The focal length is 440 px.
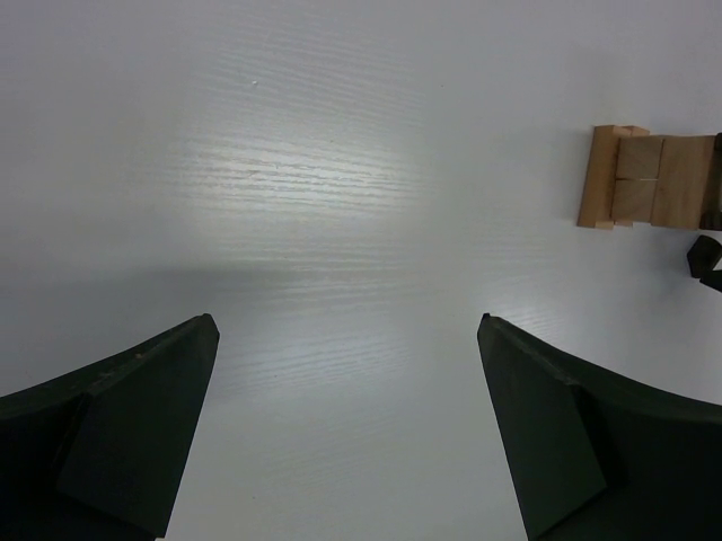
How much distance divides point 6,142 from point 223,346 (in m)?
0.116

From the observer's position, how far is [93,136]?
0.170 m

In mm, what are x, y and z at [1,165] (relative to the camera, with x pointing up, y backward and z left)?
(38, -157, 131)

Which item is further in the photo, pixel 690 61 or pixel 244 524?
pixel 690 61

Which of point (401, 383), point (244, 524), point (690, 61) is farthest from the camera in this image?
point (690, 61)

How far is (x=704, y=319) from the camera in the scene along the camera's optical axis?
19.07 inches

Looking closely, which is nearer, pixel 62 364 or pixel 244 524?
pixel 62 364

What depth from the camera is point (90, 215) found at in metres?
0.174

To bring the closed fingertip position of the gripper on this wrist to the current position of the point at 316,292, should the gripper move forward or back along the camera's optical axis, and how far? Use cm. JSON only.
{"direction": "forward", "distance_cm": 8.3}

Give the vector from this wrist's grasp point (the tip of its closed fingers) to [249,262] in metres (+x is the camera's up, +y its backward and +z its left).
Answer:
(0.023, -0.062, 0.048)

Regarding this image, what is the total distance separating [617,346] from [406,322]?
0.812 ft

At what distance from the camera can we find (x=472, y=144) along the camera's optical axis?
26.8 cm

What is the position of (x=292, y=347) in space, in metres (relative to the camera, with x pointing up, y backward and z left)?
(-0.040, -0.231, 0.038)

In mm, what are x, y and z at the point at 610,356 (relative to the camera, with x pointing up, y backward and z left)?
(-78, -398, -223)

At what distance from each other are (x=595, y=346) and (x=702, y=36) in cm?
27.9

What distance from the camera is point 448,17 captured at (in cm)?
24.2

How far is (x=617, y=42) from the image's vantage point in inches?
12.58

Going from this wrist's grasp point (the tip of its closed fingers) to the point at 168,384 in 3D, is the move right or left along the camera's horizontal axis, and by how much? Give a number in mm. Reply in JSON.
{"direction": "left", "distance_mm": 44}

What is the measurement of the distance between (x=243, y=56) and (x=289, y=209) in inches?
2.75

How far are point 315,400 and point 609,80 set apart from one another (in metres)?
0.308

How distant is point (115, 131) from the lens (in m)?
0.173

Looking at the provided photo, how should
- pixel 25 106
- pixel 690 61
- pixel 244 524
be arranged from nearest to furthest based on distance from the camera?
pixel 25 106
pixel 244 524
pixel 690 61

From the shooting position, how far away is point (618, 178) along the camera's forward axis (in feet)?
1.064

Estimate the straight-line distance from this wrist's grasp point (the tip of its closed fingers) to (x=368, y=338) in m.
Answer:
0.109

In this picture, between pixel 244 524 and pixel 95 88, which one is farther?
pixel 244 524

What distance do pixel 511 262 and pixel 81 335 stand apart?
0.254 m

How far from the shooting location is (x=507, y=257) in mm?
302
